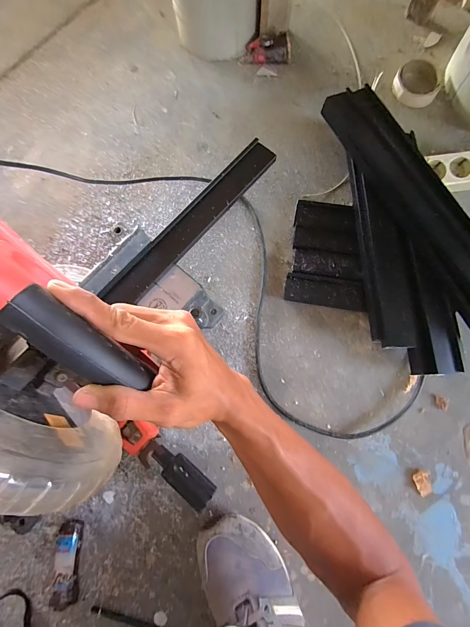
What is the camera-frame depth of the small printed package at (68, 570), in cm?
45.1
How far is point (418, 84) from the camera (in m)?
0.60
